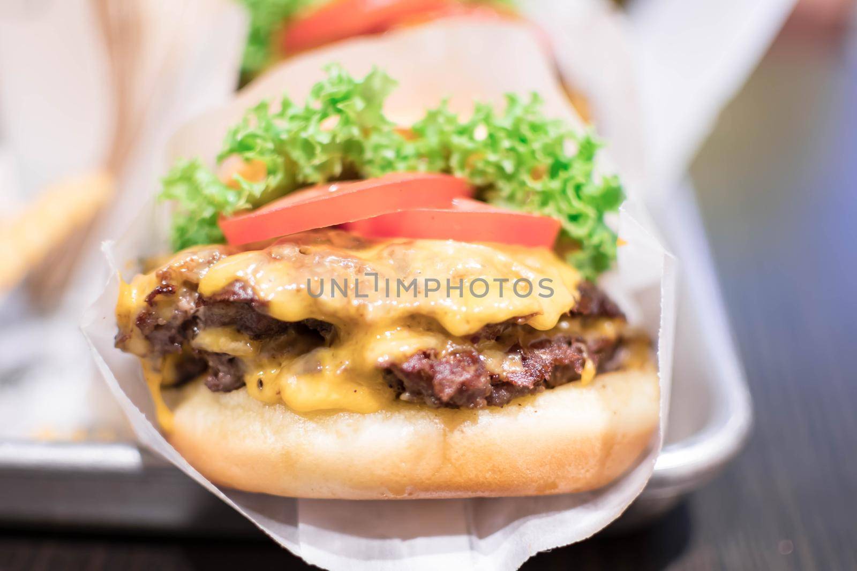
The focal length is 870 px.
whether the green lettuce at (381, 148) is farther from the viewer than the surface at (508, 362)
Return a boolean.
true
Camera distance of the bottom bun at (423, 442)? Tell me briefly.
173 mm.
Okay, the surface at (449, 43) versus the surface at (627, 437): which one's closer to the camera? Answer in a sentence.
It looks like the surface at (627, 437) is nearer.
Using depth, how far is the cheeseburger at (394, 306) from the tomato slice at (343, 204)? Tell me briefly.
roughly 28 mm
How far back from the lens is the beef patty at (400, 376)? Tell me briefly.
Maybe 166 mm.
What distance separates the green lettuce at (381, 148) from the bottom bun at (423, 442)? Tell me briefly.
Roughly 72 mm.
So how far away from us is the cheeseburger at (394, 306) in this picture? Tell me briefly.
Approximately 166 mm.
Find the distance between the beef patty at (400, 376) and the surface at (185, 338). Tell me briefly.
Just about 48 mm.
